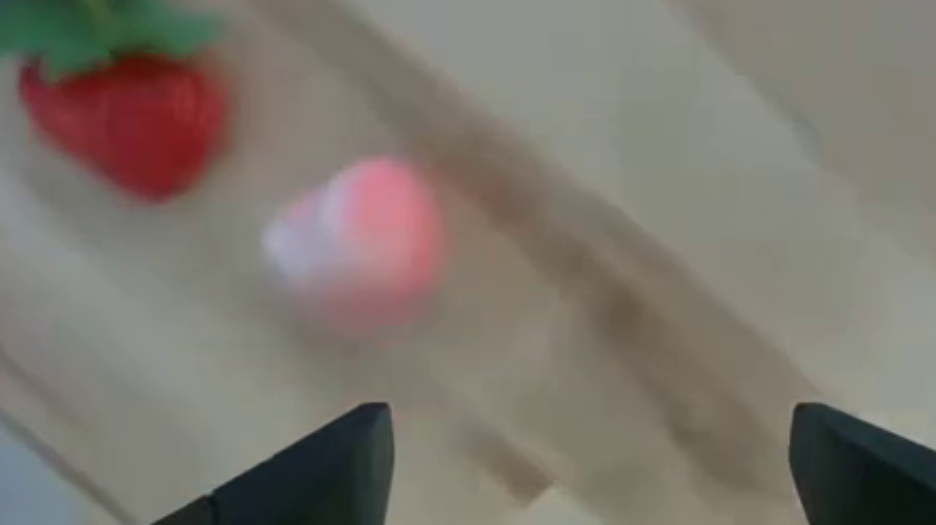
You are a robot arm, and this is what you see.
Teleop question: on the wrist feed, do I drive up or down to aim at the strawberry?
up

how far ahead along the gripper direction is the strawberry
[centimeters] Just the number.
3.0

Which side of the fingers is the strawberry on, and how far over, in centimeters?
left 8.3

